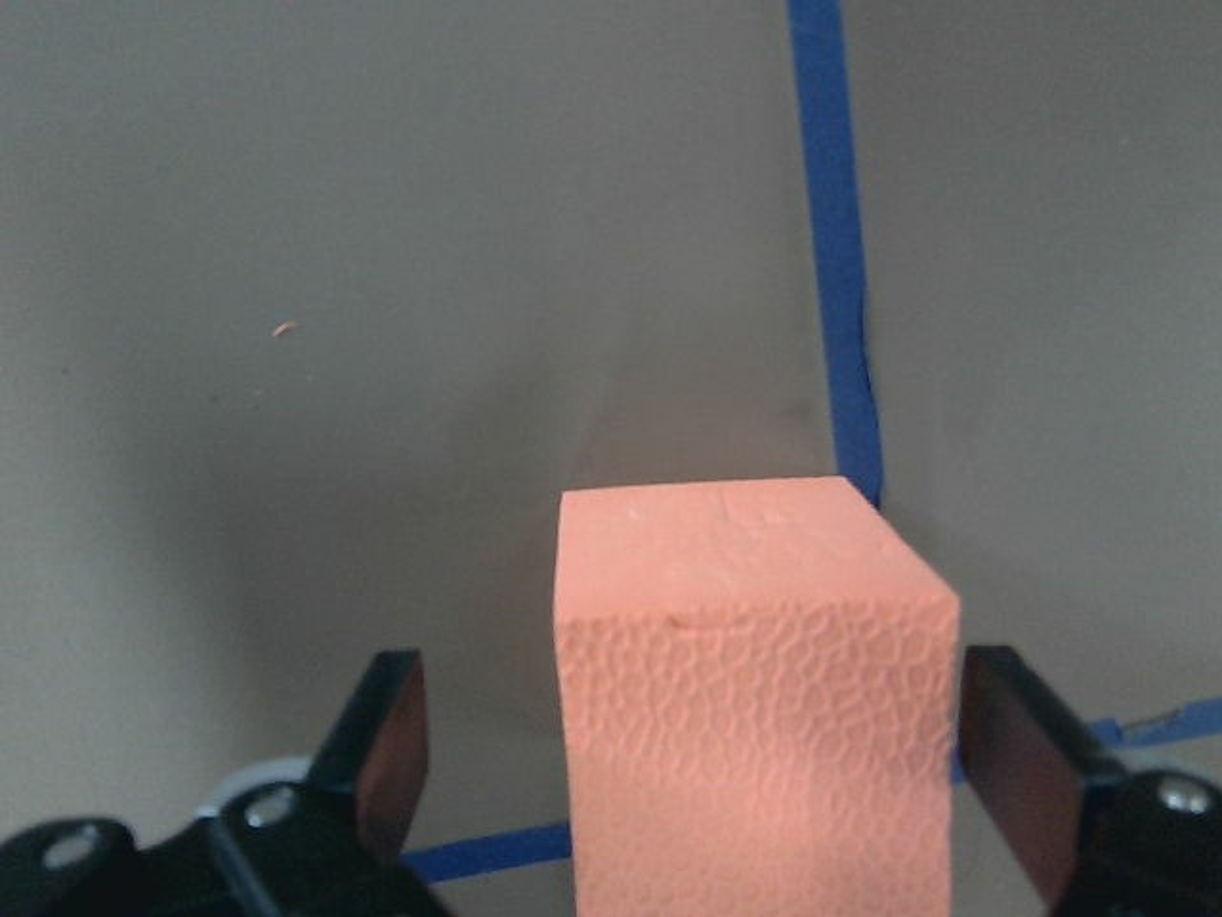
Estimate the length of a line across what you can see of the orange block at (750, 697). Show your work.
Physical size ~ 5.8 cm
Edges: (562, 697), (951, 697)
Size in the image = 951 - 562 = 389 px
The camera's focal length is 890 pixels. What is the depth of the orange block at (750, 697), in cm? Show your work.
Depth = focal length * physical size / size in the image = 890 * 5.8 / 389 = 13.3 cm
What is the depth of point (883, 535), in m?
0.155
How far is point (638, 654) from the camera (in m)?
0.130
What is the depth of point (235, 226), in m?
0.171
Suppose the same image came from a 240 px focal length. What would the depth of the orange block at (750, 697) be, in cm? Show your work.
Depth = focal length * physical size / size in the image = 240 * 5.8 / 389 = 3.6 cm
